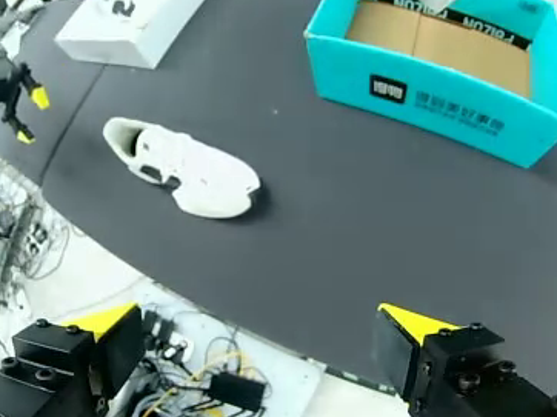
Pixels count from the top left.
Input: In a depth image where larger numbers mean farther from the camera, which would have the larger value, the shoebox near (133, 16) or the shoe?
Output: the shoebox
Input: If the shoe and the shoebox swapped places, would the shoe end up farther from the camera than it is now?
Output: yes
